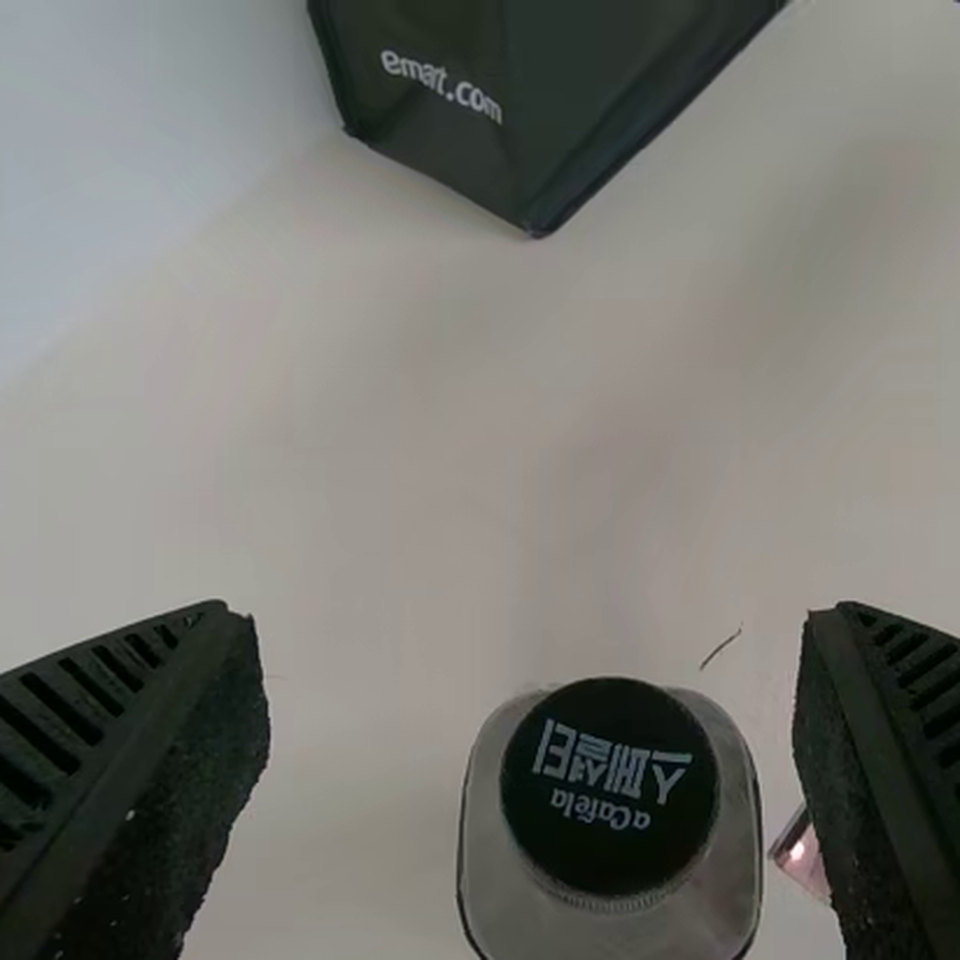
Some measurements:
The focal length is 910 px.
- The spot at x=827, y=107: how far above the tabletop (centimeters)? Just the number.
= 0.0
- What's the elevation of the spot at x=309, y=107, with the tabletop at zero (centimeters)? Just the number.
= 1.8
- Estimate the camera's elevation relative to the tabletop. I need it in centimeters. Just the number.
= 32.6
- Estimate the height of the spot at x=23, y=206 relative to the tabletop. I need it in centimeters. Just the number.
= 6.2
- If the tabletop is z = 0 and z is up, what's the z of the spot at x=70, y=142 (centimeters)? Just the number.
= 7.2
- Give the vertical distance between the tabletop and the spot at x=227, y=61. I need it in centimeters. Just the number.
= 6.1
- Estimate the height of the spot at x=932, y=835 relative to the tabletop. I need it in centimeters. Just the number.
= 24.1
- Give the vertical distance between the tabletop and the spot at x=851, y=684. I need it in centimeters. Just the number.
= 22.5
